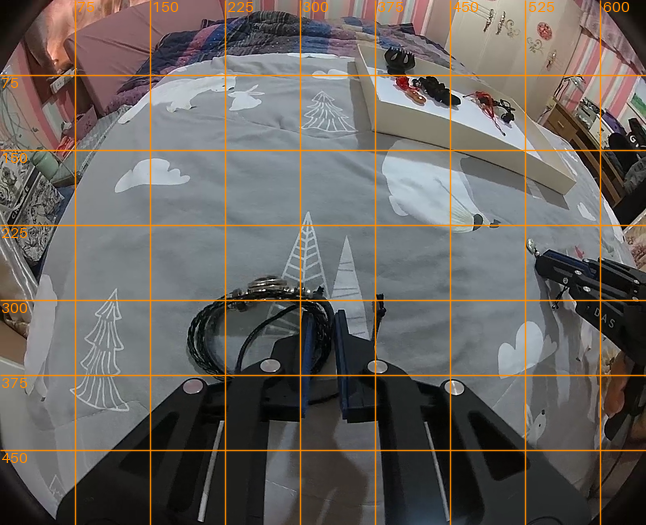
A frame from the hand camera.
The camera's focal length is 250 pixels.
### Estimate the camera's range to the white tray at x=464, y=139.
20.2 centimetres

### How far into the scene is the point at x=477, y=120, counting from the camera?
27.5 centimetres

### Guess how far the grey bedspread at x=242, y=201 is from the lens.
15.8 centimetres

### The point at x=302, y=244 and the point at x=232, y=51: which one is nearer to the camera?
the point at x=302, y=244

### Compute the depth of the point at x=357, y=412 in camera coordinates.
6.5 centimetres

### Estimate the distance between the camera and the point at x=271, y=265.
14.0 centimetres

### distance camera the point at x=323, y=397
10.9 centimetres

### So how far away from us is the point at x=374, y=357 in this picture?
8.8 centimetres

